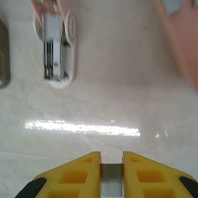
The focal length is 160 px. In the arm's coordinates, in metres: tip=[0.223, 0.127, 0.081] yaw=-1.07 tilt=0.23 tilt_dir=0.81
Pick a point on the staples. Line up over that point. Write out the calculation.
Staples: pixel (111, 181)
Where the gripper would land: (111, 160)
Error right in the picture ~ 0.000 m
Error up in the picture ~ -0.013 m
Picture right, in the arm's axes = (cos(yaw), sin(yaw)) = (cos(-1.07), sin(-1.07)) = (0.480, -0.877)
Picture up, in the arm's axes = (-sin(yaw), cos(yaw)) = (0.877, 0.480)
Move = error right * picture right + error up * picture up = 0.000 * (0.480, -0.877) + (-0.013) * (0.877, 0.480) = (-0.011, -0.006) m
Target = tip + move = (0.223, 0.127) + (-0.011, -0.006) = (0.212, 0.121) m
Distance to move = sqrt((-0.011)**2 + (-0.006)**2) = 0.013 m
Lined up before the move (within 0.02 m)? 0.013 < 0.02, so yes
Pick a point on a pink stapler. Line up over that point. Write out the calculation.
Pink stapler: pixel (55, 49)
Where the gripper would land: (111, 160)
Error right in the picture ~ -0.048 m
Error up in the picture ~ 0.064 m
Picture right, in the arm's axes = (cos(yaw), sin(yaw)) = (cos(-1.07), sin(-1.07)) = (0.480, -0.877)
Picture up, in the arm's axes = (-sin(yaw), cos(yaw)) = (0.877, 0.480)
Move = error right * picture right + error up * picture up = -0.048 * (0.480, -0.877) + 0.064 * (0.877, 0.480) = (0.033, 0.073) m
Target = tip + move = (0.223, 0.127) + (0.033, 0.073) = (0.256, 0.200) m
Distance to move = sqrt(0.033**2 + 0.073**2) = 0.080 m
Lined up before the move (within 0.02 m)? 0.080 >= 0.02, so no
